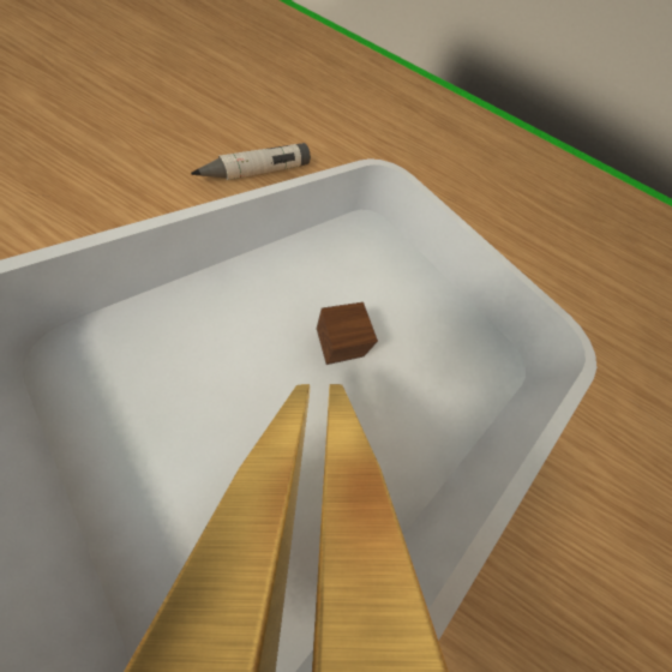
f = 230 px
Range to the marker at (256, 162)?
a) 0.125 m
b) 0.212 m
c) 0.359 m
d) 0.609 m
b)
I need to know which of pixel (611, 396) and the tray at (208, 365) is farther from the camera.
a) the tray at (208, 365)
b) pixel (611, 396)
b)
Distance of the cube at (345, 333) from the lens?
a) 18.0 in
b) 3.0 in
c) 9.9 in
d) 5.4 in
d)
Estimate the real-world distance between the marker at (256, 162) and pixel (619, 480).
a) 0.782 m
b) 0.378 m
b)
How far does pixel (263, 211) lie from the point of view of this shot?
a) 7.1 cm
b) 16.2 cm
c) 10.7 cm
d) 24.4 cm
b)
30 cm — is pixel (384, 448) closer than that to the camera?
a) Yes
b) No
a)
